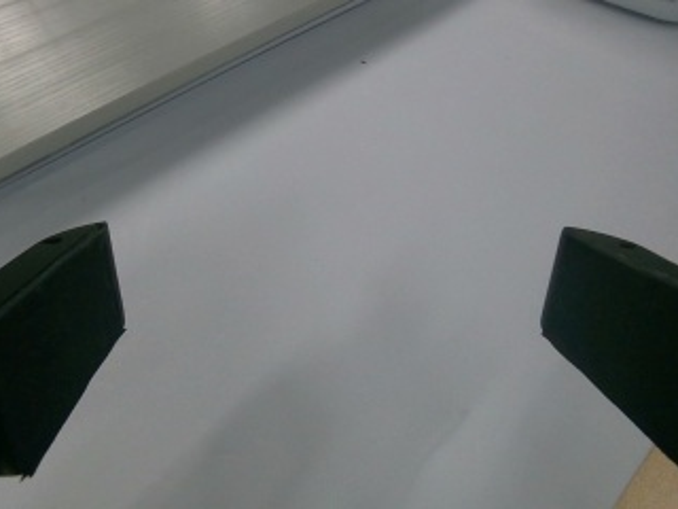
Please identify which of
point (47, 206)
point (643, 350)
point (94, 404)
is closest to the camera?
point (643, 350)

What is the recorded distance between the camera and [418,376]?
15.5 centimetres

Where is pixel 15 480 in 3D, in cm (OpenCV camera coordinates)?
(-9.5, 6.6, 12.6)

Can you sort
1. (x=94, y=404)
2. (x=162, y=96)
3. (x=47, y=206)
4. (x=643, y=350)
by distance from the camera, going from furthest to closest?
1. (x=162, y=96)
2. (x=47, y=206)
3. (x=94, y=404)
4. (x=643, y=350)

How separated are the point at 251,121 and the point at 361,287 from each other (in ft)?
0.341

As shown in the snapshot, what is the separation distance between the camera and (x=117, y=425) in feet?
0.451

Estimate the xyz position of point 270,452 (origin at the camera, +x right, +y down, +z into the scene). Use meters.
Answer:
(-0.021, 0.060, 0.137)

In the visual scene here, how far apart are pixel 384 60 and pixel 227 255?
151mm

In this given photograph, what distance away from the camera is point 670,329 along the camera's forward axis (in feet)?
0.242

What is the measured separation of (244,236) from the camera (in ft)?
0.598

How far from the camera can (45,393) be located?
68 mm

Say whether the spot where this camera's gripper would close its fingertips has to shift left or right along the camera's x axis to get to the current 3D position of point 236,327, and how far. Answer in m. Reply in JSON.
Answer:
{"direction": "left", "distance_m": 0.032}

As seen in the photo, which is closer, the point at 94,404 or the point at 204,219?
the point at 94,404

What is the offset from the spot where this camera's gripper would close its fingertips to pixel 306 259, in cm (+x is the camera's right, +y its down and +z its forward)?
(-0.9, 0.7, 7.0)

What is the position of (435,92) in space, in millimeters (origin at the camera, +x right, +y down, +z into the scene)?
(49, -84, 244)

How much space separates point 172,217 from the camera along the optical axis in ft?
0.607

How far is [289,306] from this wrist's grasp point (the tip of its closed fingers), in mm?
65

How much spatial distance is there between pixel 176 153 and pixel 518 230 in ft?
0.499

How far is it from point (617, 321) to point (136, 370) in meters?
0.135

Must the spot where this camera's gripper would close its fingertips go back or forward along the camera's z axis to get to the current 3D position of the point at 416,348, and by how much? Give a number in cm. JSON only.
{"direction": "forward", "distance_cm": 5.3}

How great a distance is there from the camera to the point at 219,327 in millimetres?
159

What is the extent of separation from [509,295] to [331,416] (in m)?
0.081

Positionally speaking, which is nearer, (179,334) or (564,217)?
(179,334)

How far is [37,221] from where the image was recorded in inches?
7.01

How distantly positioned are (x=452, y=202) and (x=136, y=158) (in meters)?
0.142

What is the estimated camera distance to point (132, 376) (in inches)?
5.76
